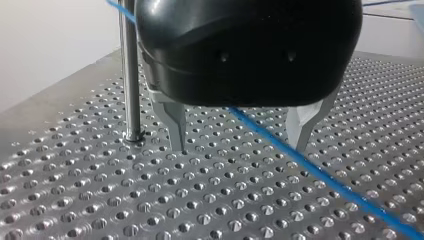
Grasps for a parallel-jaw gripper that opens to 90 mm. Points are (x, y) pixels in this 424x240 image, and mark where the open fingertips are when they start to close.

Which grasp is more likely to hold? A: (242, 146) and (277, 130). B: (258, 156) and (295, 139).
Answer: A

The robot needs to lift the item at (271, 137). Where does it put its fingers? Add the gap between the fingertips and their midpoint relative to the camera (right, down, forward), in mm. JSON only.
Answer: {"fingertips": [[248, 144], [273, 131]], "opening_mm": 39, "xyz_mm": [43, 8, 285]}

